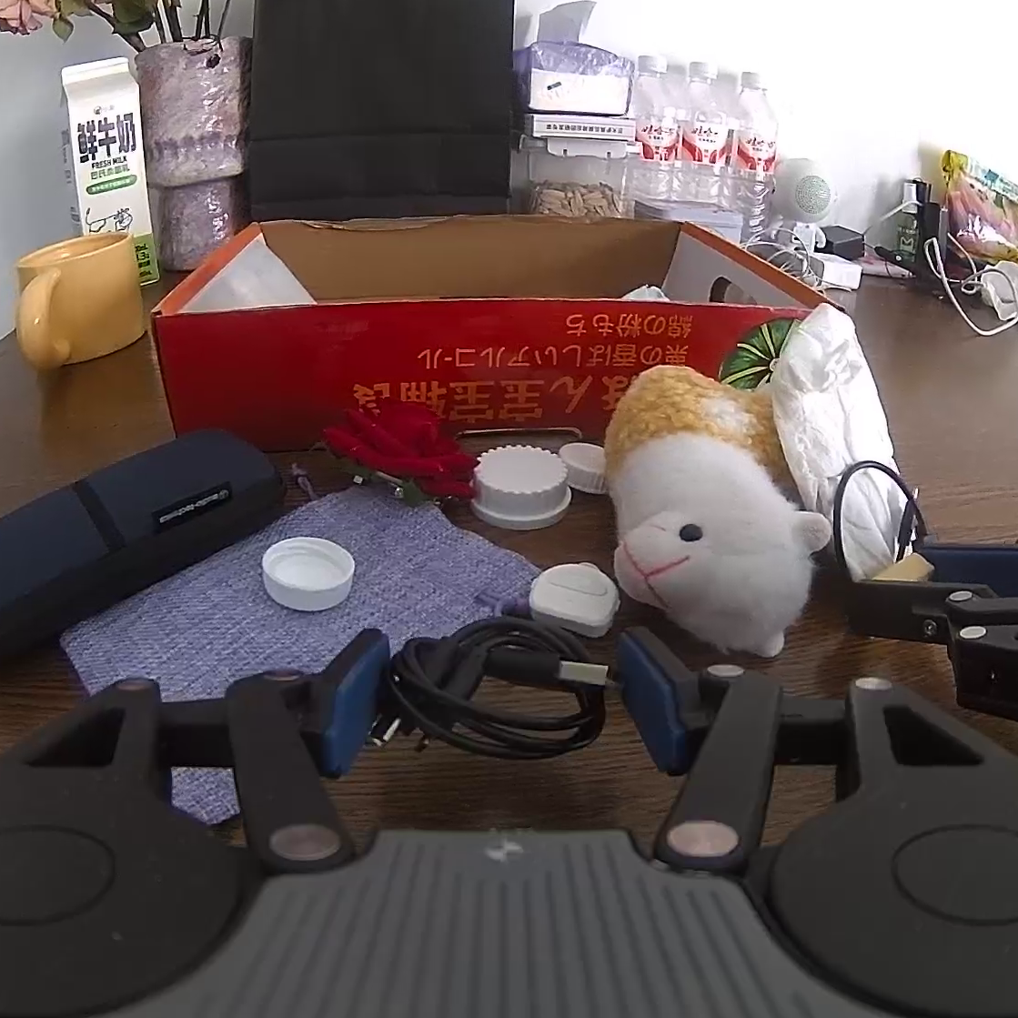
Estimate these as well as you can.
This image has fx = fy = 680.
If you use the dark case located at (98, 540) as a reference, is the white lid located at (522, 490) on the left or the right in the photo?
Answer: right
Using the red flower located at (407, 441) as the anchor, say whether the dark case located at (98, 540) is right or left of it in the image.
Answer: left
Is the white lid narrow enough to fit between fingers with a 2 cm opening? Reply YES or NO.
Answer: NO.
